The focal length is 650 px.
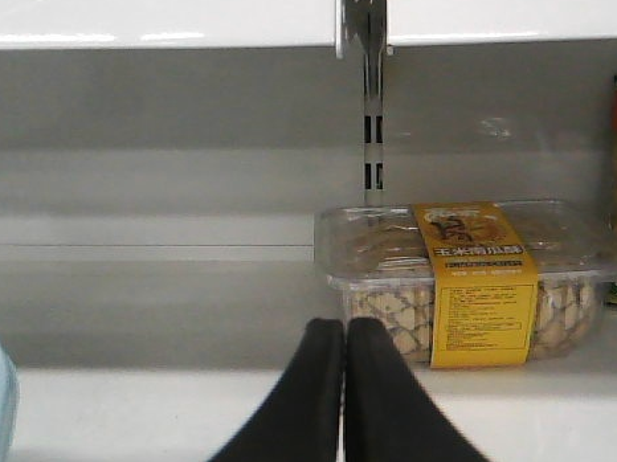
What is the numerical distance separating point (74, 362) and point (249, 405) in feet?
0.55

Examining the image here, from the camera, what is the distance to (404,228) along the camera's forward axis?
547 millimetres

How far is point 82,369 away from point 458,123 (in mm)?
402

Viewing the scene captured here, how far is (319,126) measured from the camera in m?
0.65

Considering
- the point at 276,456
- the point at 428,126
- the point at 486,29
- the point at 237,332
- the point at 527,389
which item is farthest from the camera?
the point at 428,126

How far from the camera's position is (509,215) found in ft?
1.82

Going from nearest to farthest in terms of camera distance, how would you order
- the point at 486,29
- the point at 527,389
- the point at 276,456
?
1. the point at 276,456
2. the point at 486,29
3. the point at 527,389

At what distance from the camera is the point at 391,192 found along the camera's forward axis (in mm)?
669

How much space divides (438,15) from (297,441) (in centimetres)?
20.2

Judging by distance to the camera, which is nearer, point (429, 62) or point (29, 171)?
point (429, 62)

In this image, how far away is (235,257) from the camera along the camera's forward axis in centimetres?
72.2

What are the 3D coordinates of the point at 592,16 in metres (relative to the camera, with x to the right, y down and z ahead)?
(0.106, -0.080, 0.237)

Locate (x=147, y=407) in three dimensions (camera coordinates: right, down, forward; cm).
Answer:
(-11.7, 12.9, 49.8)

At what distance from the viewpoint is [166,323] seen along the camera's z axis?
0.61m

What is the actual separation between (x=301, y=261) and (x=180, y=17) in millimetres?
453

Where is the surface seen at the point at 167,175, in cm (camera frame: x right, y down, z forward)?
(-14.7, -5.9, 69.7)

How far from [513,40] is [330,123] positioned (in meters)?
0.41

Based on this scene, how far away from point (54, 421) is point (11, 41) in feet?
0.99

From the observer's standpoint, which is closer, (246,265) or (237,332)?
(237,332)

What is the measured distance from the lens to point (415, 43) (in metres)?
0.24

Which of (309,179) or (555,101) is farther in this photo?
(309,179)

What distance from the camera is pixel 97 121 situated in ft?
2.25

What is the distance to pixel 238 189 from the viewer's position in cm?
69.2
